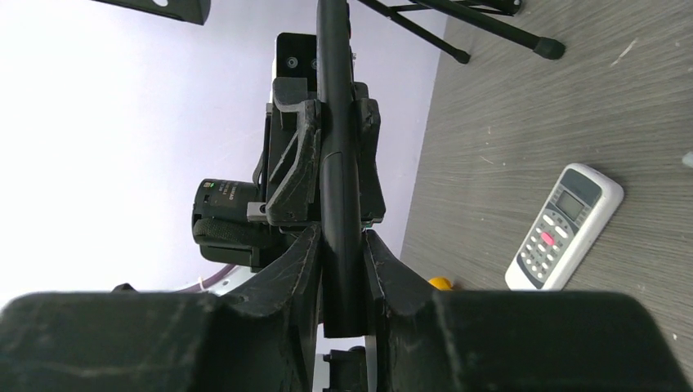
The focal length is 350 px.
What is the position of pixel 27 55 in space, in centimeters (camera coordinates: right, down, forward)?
(-60.5, -26.6, 66.0)

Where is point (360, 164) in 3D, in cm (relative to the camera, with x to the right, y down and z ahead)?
(0.5, -1.4, 15.0)

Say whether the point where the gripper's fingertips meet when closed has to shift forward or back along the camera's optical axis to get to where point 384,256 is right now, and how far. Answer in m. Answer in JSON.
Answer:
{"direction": "back", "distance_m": 0.040}

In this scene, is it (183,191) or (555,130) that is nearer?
(555,130)

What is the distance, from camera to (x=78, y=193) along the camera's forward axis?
68.8 centimetres

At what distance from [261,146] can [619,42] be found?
1.977ft

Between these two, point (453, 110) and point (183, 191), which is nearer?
point (453, 110)

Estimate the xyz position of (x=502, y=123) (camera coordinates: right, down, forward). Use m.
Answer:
(0.192, -0.092, 0.438)

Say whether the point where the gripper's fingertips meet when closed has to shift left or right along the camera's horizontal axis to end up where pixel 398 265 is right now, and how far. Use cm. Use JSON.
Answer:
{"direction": "right", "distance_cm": 1.7}

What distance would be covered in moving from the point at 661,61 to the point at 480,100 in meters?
0.26

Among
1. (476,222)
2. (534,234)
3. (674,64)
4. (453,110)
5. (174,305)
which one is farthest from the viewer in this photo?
(453,110)

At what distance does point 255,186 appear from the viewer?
0.29 metres

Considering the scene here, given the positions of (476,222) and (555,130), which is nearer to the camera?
(555,130)

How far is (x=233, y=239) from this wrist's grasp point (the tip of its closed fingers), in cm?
16.0

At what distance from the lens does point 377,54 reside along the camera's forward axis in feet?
2.50

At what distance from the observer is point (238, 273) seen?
13.86 inches

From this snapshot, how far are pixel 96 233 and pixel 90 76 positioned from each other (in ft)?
1.01

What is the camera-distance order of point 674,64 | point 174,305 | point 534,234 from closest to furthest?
point 174,305
point 674,64
point 534,234

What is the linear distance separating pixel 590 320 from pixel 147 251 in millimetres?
813

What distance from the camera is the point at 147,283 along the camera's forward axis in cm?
71.9

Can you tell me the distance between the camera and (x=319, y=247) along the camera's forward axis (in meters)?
0.12

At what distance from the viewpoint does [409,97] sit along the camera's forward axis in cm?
77.4

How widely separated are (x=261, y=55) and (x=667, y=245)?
0.71 m

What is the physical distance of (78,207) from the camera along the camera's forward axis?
2.262ft

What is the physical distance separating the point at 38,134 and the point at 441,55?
798mm

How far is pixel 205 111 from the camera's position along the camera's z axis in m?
0.71

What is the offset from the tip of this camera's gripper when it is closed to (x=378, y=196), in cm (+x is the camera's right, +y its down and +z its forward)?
(1.8, -1.7, 3.0)
